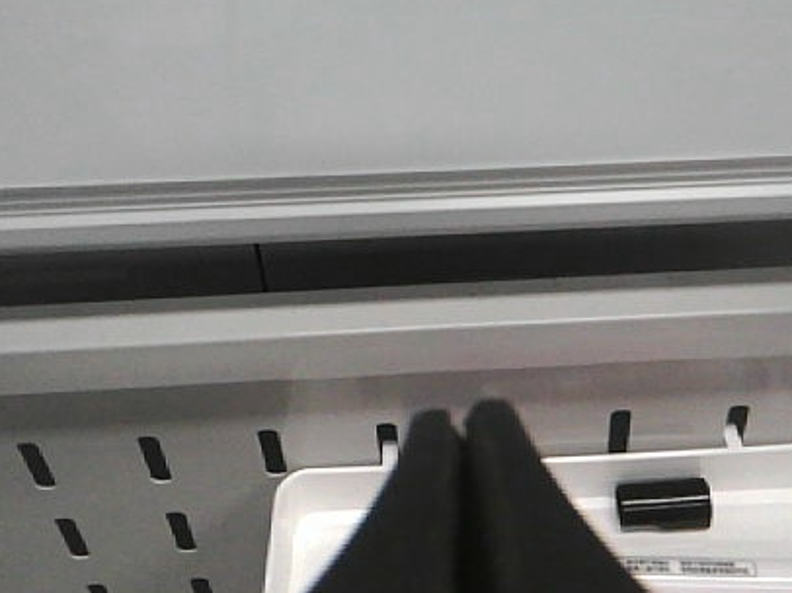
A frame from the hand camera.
- the black cap real-world length: 3.2 cm
- distance the blue-capped marker seen at x=736, y=572 to the black cap seen at x=662, y=504: 3.2 cm
